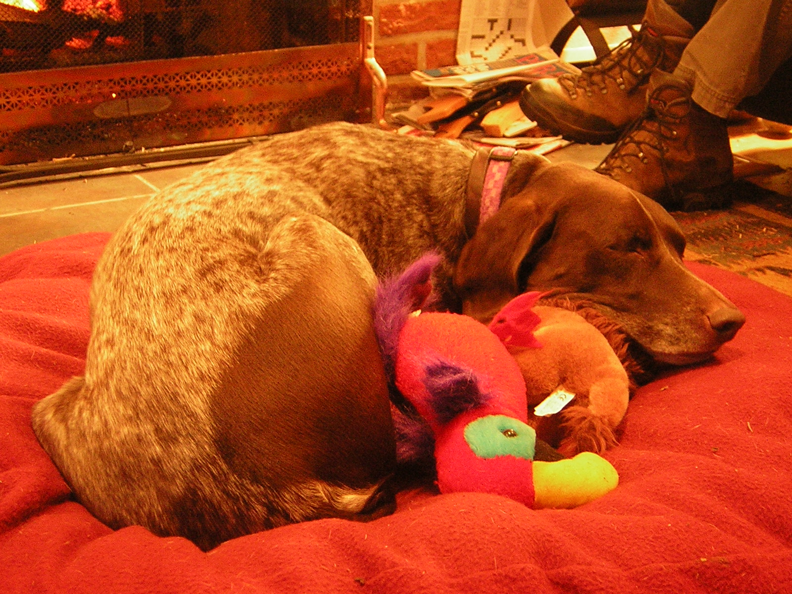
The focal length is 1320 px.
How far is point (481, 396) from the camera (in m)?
1.03
